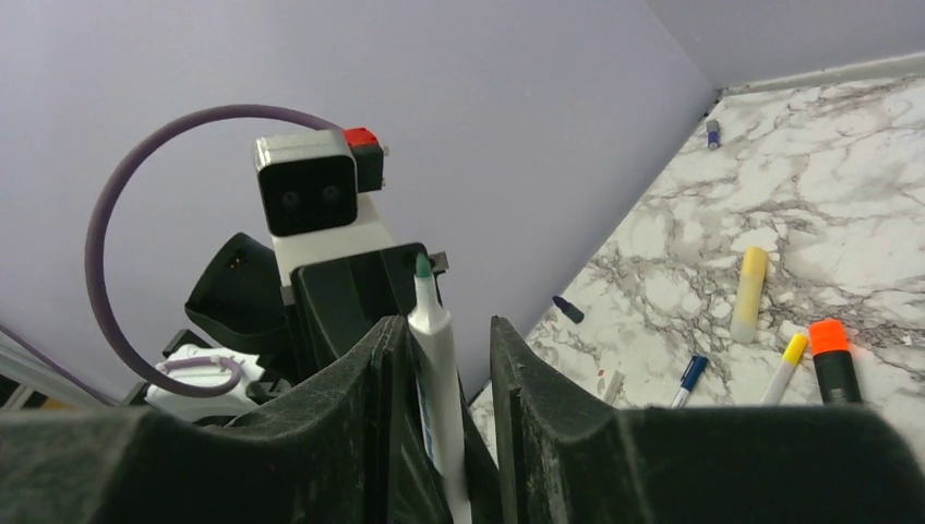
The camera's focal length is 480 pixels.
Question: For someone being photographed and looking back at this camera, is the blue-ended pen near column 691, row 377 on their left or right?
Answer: left

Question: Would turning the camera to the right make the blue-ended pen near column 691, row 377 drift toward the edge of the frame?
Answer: no

